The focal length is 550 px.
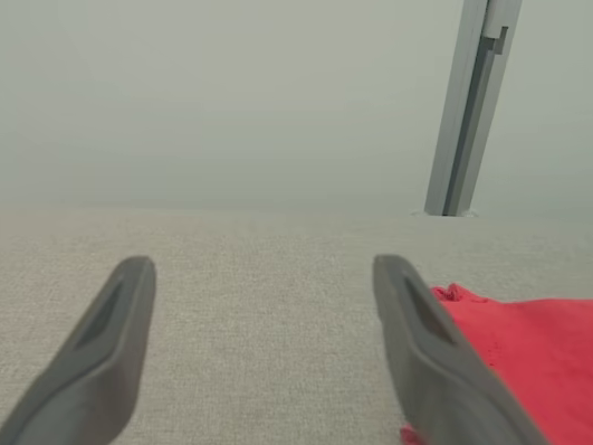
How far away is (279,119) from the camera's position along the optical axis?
2.395 ft

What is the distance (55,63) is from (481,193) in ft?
1.996

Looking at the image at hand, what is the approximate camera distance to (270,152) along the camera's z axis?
2.458 ft

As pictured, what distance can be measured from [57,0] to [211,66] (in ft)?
0.657

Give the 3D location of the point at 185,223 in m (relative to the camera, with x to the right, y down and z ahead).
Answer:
(-0.091, 0.001, 0.442)

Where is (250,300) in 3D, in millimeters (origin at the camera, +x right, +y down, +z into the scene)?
(-29, 49, 341)

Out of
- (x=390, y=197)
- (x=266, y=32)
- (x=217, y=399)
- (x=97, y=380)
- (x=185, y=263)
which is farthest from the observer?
(x=390, y=197)

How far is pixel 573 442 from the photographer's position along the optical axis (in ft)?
0.666

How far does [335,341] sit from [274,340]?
1.36 inches

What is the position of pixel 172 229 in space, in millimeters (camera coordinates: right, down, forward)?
(-99, 6, 429)

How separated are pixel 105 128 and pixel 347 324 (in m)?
0.525

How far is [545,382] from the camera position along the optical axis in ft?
0.745

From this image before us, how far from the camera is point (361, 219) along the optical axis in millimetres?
465

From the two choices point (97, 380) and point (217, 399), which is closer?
point (97, 380)

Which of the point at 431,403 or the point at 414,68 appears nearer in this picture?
the point at 431,403

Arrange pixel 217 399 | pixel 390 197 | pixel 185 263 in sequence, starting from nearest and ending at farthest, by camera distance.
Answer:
pixel 217 399 → pixel 185 263 → pixel 390 197

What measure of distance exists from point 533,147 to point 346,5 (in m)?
0.326

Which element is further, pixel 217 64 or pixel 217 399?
pixel 217 64

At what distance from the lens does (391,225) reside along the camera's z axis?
1.505 feet

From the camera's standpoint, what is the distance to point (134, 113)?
28.15 inches

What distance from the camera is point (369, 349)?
0.994 ft

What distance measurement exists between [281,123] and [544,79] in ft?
1.151

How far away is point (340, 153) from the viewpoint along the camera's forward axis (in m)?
0.755
